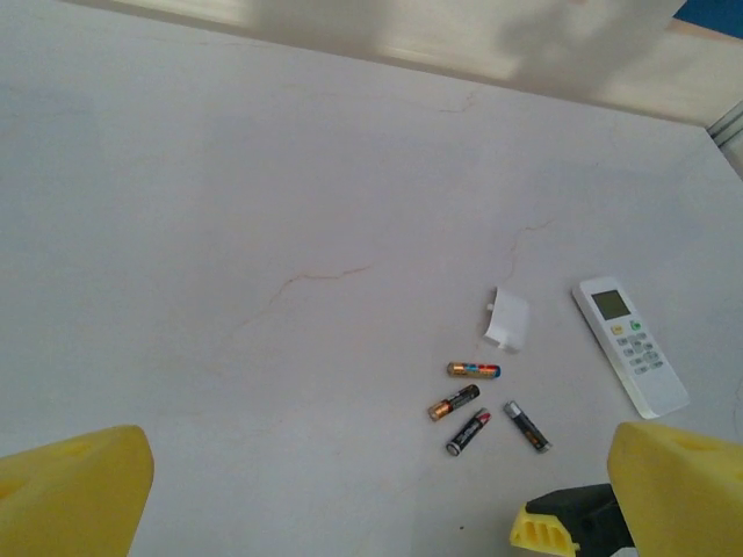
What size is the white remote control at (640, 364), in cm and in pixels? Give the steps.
Physical span ≈ 12.8 cm
Endpoints: (589, 279), (668, 411)
Span in the image = sqrt((668 - 589)^2 + (411 - 279)^2) = 154 px
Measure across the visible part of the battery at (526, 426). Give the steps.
Physical span ≈ 4.3 cm
Endpoints: (506, 403), (546, 450)
Span in the image = sqrt((546 - 506)^2 + (450 - 403)^2) = 62 px
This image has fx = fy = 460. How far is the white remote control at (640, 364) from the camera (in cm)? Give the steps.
Distance from the camera = focal length * physical span / span in the image = 460 * 12.8 / 154 = 38.2 cm
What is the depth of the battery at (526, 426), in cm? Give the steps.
Distance from the camera = focal length * physical span / span in the image = 460 * 4.3 / 62 = 31.9 cm
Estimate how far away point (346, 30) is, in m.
0.51
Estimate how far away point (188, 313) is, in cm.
30.7
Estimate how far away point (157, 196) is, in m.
0.34
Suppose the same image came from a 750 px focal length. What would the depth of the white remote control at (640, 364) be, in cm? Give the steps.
Distance from the camera = focal length * physical span / span in the image = 750 * 12.8 / 154 = 62.3 cm
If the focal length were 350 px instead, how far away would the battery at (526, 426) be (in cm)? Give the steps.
Distance from the camera = focal length * physical span / span in the image = 350 * 4.3 / 62 = 24.3 cm
